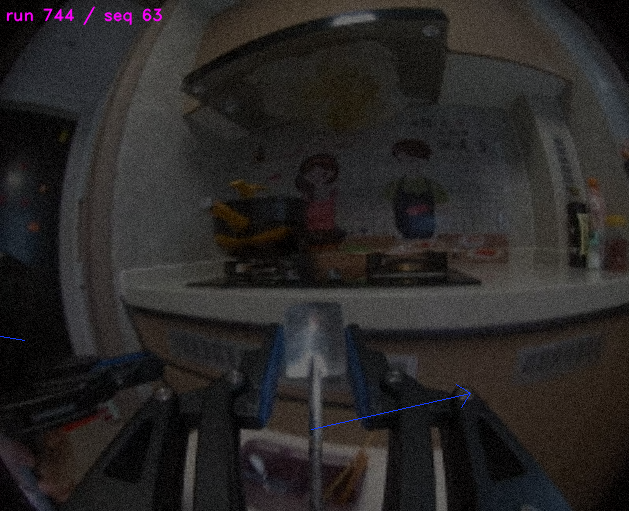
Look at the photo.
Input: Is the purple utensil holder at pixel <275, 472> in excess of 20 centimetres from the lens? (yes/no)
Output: yes
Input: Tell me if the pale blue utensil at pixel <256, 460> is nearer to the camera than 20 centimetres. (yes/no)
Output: no
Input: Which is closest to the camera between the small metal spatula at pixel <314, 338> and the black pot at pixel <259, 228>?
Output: small metal spatula
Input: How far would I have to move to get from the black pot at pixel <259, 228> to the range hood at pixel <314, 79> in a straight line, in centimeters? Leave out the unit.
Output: 51.5
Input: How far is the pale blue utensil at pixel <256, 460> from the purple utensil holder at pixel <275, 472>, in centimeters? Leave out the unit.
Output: 3.9
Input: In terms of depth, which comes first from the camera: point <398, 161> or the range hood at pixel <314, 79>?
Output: range hood at pixel <314, 79>
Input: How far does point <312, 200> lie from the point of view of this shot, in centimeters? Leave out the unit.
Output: 94.7
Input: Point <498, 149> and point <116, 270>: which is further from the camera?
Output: point <498, 149>
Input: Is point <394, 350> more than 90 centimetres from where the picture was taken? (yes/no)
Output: no
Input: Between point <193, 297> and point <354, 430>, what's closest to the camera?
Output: point <354, 430>
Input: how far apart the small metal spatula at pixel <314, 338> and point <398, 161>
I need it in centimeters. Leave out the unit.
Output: 89.0
